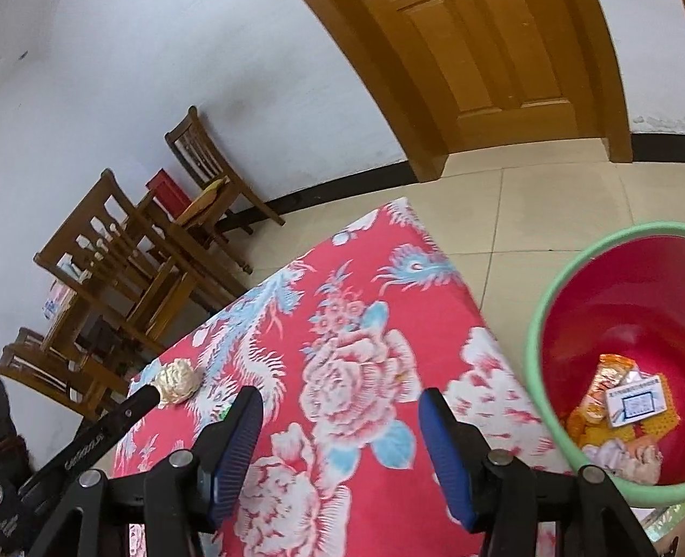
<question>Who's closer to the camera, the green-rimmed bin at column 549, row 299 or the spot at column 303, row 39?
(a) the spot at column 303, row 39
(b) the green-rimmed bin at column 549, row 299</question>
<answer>(b)</answer>
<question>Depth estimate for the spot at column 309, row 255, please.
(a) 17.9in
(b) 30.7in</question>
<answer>(a)</answer>
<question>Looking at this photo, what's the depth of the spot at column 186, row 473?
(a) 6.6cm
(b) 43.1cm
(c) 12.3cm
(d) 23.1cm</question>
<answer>(a)</answer>
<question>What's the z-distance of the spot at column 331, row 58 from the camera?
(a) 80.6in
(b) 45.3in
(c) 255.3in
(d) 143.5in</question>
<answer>(b)</answer>
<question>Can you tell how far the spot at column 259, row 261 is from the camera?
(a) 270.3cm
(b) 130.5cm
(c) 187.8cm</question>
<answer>(c)</answer>
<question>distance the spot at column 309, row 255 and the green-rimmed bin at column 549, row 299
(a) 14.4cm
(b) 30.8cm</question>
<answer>(b)</answer>
